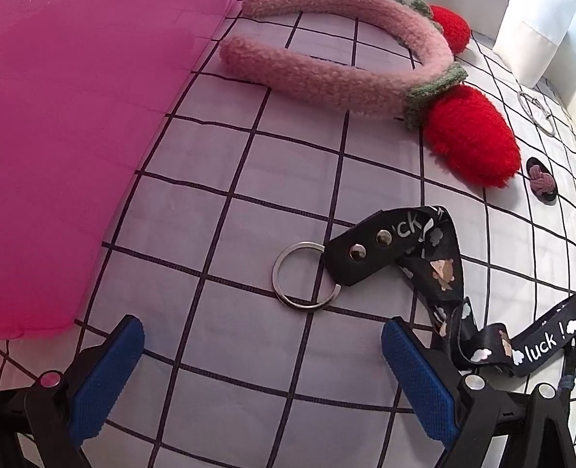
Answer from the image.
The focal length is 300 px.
Which would the camera see as farther away: the point at column 187, row 77 or the point at column 407, row 2? point at column 407, row 2
Between the point at column 187, row 77 and the checked cloth @ column 239, row 153, how far is it (centimeters)? 6.4
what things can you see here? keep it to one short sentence a pink plastic item, a fuzzy pink band with red pom-poms, a black lanyard with a metal ring, and a white cloth with dark grid lines.
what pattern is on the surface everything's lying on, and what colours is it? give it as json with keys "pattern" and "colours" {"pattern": "grid", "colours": ["white", "black"]}
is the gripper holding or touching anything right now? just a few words not holding anything
